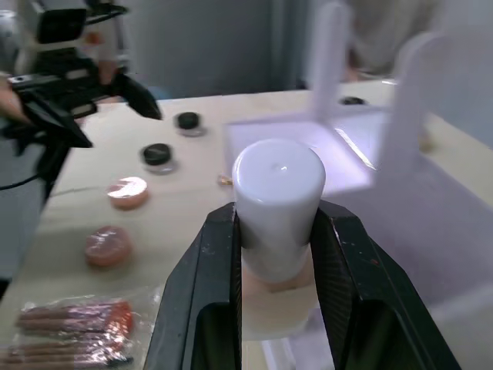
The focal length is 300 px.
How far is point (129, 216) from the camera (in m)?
0.421
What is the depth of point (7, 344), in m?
0.281
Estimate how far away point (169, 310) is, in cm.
5.9
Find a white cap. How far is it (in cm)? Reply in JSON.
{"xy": [277, 192], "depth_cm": 7.7}
